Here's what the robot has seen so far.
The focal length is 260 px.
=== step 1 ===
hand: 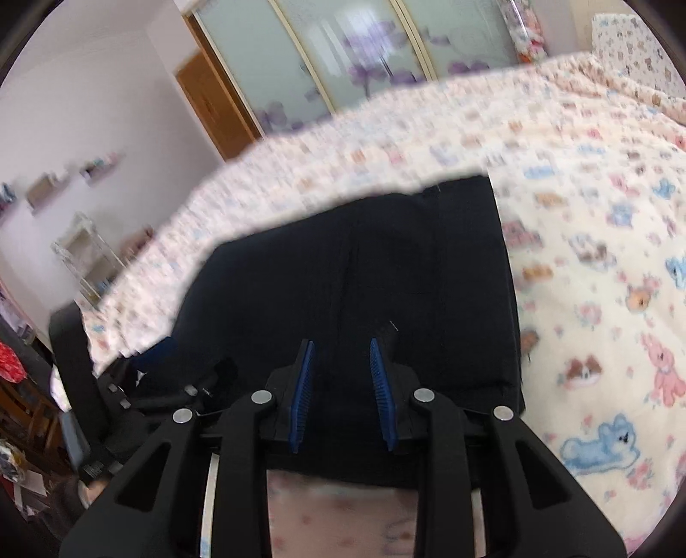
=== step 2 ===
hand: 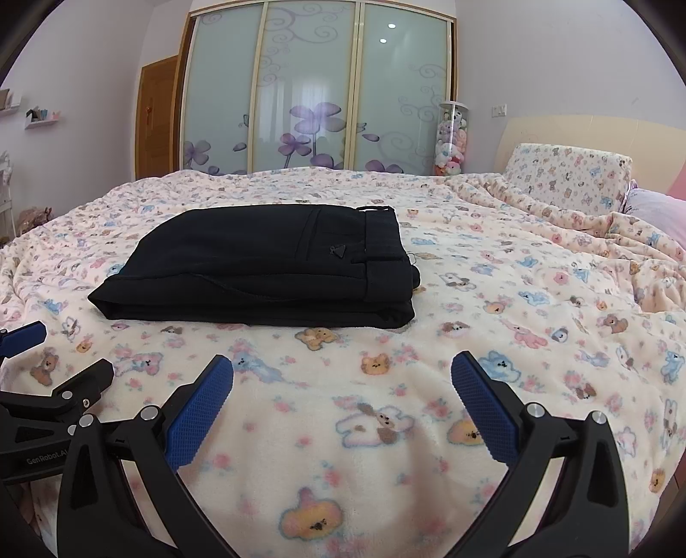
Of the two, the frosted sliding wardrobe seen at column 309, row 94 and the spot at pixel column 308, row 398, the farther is the frosted sliding wardrobe seen at column 309, row 94.
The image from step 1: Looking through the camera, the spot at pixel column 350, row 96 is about 68.4 in away.
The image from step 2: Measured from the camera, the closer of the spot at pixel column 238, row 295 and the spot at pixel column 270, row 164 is the spot at pixel column 238, row 295.
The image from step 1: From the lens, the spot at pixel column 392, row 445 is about 2.5 in away.
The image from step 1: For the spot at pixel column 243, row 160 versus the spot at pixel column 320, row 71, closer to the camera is the spot at pixel column 243, row 160.
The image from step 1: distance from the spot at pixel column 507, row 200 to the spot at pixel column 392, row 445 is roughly 9.7 in
